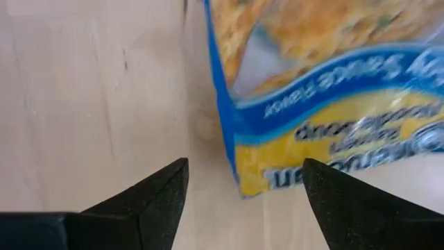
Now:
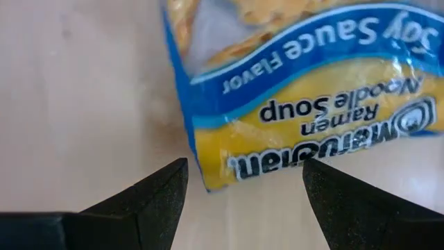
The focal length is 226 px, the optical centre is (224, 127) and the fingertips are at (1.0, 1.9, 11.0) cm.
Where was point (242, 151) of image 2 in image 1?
[278, 165]
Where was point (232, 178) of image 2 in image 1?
[266, 187]
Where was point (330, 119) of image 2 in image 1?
[357, 139]
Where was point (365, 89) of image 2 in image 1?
[390, 113]
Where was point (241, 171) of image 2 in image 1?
[276, 181]
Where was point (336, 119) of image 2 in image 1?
[363, 138]
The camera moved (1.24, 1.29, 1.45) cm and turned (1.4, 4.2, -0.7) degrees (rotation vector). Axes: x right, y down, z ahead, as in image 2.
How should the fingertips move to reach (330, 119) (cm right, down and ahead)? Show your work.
Match in image 1: (357, 139)
Lens distortion: small
With the camera's turn undone = (357, 139) rotated by (-1.4, -4.2, 0.7) degrees = (336, 145)
Parallax in y = 145 - 119 = 26 px
Pixels from centre = 145 - 127 = 18 px
Depth = (focal length × move down - pixels from centre × move ahead) / parallax = (226 × 1.29 - 18 × 1.45) / 26 = (291.54 - 26.1) / 26 = 265.44 / 26 = 10.2 cm
Right of the camera = (x - centre x) × depth / focal length = (330 - 224) × 10.2 / 226 = 4.8 cm
Down from the camera = (y - centre y) × depth / focal length = (119 - 127) × 10.2 / 226 = -0.4 cm
From the fingertips = (right, down, depth) - fingertips = (4.8, -0.4, 10.2) - (1.0, 1.9, 11.0) = (3.8, -2.3, -0.8) cm
If I closed now, would that point be between the fingertips? no
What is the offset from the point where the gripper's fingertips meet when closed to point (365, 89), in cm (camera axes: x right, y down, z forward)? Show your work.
Match in image 1: (390, 113)
Lens distortion: small
With the camera's turn undone = (390, 113) rotated by (-1.4, -4.2, 0.7) degrees = (366, 121)
Parallax in y = 121 - 89 = 32 px
Pixels from centre = 121 - 127 = -6 px
Depth = (focal length × move down - pixels from centre × move ahead) / parallax = (226 × 1.29 - (-6) × 1.45) / 32 = (291.54 - (-8.7)) / 32 = 300.24 / 32 = 9.4 cm
Right of the camera = (x - centre x) × depth / focal length = (365 - 224) × 9.4 / 226 = 5.9 cm
Down from the camera = (y - centre y) × depth / focal length = (89 - 127) × 9.4 / 226 = -1.6 cm
From the fingertips = (right, down, depth) - fingertips = (5.9, -1.6, 9.4) - (1.0, 1.9, 11.0) = (4.9, -3.5, -1.6) cm
If I closed now, would that point be between the fingertips? no
